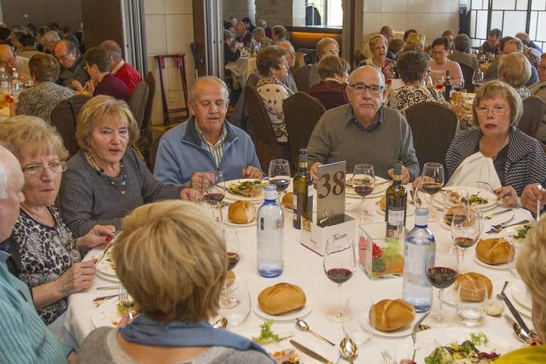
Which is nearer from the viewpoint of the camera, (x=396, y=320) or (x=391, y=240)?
(x=396, y=320)

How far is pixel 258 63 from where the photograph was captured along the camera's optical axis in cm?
578

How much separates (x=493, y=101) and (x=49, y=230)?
2.16m

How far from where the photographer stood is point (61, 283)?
6.91 ft

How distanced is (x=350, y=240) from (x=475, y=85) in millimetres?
5936

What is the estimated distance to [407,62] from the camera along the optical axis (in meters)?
5.08

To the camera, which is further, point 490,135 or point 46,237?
point 490,135

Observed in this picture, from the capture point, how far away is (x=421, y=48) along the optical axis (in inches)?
320

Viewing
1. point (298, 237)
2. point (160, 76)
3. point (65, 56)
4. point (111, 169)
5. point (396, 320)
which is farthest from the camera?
point (160, 76)

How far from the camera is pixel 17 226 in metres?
2.28

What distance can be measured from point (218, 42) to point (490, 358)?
7.73 m

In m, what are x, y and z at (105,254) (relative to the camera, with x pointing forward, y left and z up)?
(2.27, 0.60, -0.26)

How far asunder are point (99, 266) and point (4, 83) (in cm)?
518

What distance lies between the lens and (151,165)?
425 centimetres

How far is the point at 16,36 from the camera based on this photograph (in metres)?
9.98

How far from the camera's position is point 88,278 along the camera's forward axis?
2083 millimetres

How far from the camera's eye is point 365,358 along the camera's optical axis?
162 centimetres

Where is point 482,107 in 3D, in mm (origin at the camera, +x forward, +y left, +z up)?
(3095, -1090, 388)

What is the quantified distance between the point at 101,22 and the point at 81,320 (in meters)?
7.03

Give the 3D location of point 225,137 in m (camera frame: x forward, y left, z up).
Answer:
(3.55, 0.26, 0.25)

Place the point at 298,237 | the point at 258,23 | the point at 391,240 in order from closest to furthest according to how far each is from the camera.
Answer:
the point at 391,240
the point at 298,237
the point at 258,23

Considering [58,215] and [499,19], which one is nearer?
[58,215]

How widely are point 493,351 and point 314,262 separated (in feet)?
2.62
